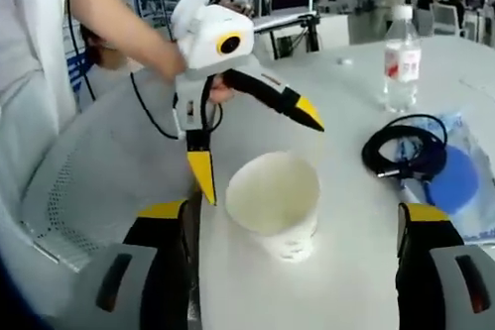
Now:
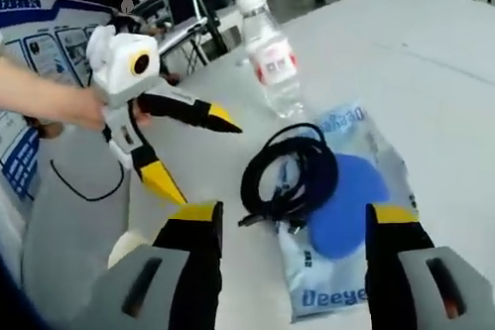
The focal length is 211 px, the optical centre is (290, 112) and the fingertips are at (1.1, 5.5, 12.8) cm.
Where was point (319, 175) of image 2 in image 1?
[435, 153]
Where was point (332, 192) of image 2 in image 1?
[443, 167]
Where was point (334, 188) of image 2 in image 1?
[444, 165]
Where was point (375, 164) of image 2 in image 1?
[469, 155]
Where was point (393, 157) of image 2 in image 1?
[481, 153]
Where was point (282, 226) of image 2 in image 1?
[406, 182]
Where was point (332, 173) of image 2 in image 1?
[442, 155]
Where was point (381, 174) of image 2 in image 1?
[472, 162]
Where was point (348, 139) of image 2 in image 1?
[450, 137]
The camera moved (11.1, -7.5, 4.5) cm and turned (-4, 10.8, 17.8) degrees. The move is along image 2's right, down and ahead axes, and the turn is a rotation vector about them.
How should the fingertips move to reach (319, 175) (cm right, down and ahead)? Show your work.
Match in image 1: (435, 153)
Lens distortion: large, but it mostly cancels out here
Corrected for the turn = (435, 153) rotated by (4, -10.8, -17.8) degrees = (385, 99)
Parallax in y = 99 - 175 = -76 px
Pixels from centre = 99 - 112 = -13 px
Depth = (focal length * move down - pixels from centre * move ahead) / parallax = (211 * (-7.5) - (-13) * 4.5) / (-76) = (-1582.5 - (-58.5)) / (-76) = -1524 / (-76) = 20.1 cm
Right of the camera: about 2.9 cm
Down from the camera: about 6.3 cm
From the fingertips = (right, down, depth) - fingertips = (2.9, 6.3, 20.1) - (1.1, 5.5, 12.8) = (1.8, 0.8, 7.3) cm
Between the fingers? no
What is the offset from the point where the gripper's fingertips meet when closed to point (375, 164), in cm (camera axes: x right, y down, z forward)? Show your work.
Match in image 1: (469, 155)
Lens distortion: too large to triangulate
Depth: about 18.7 cm
Right of the camera: about 8.2 cm
Down from the camera: about 5.0 cm
From the fingertips = (right, down, depth) - fingertips = (8.2, 5.0, 18.7) - (1.1, 5.5, 12.8) = (7.1, -0.5, 5.9) cm
Between the fingers? no
